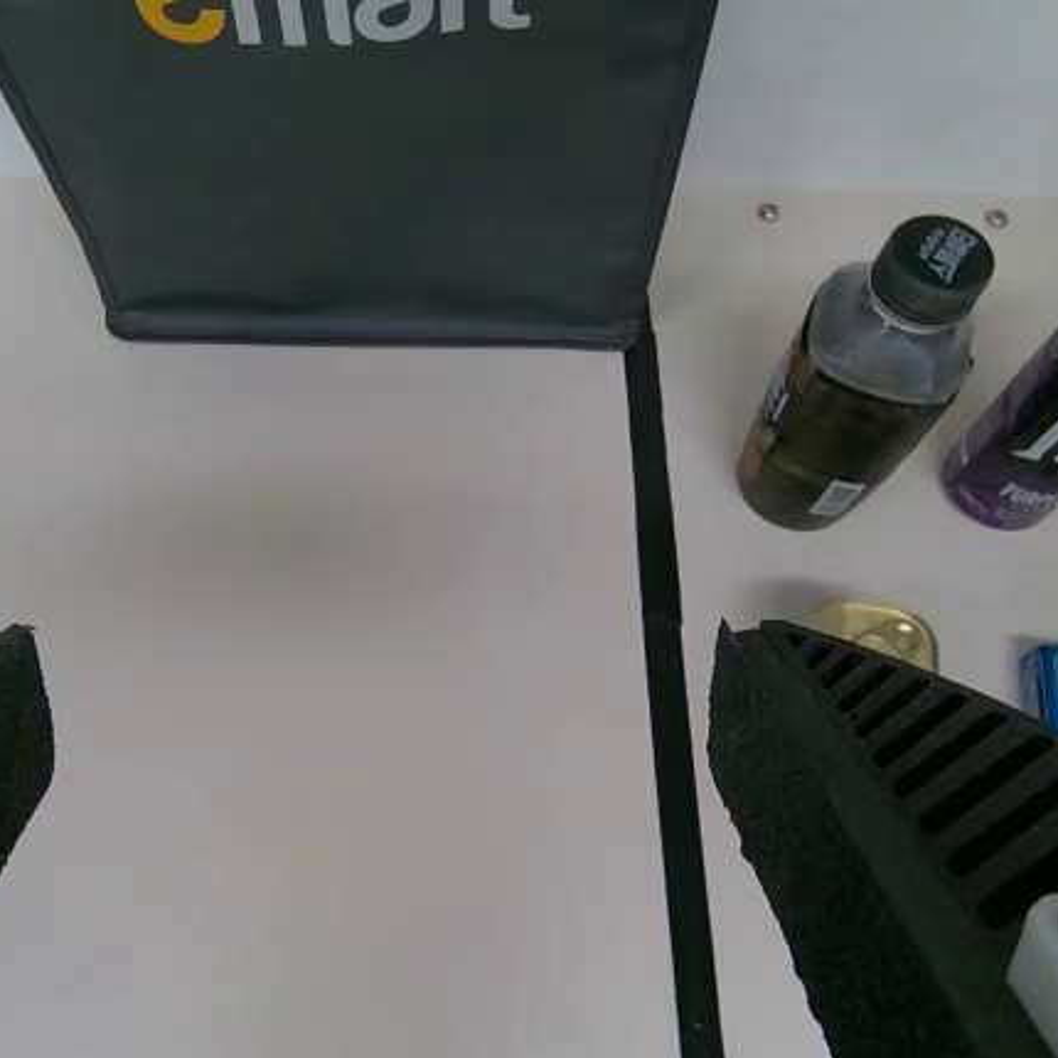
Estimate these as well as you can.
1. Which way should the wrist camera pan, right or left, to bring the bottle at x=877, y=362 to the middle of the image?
right
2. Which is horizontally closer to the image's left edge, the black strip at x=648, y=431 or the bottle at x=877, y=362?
the black strip
